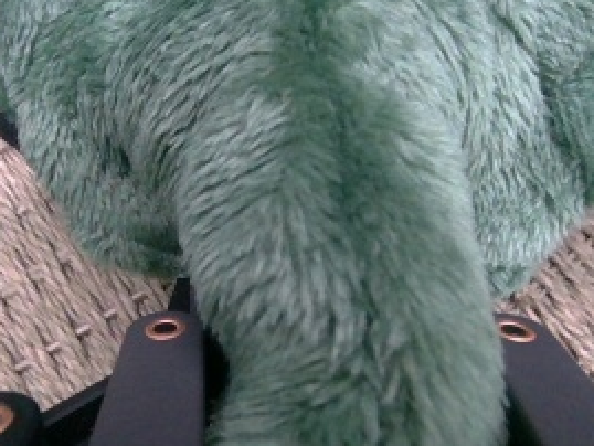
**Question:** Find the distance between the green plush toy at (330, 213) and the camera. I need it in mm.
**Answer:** 67 mm

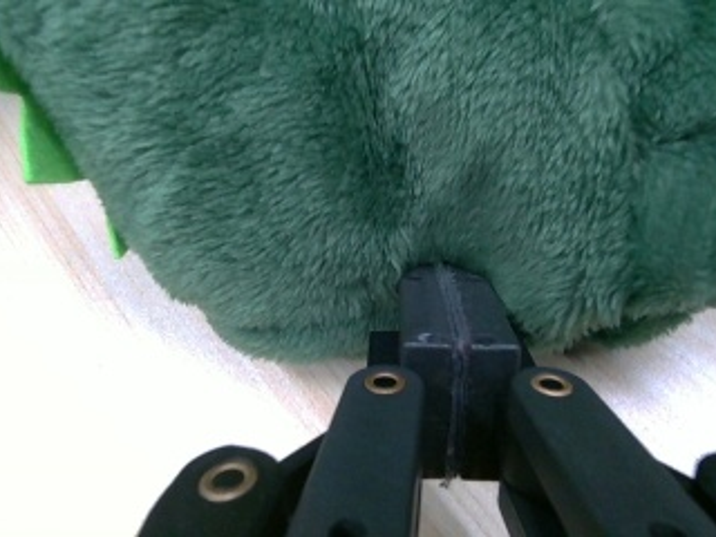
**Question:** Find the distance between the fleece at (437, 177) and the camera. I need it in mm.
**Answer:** 94 mm

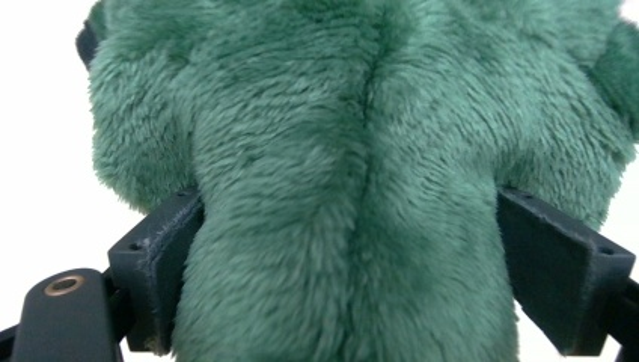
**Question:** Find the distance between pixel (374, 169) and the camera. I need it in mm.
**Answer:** 72 mm

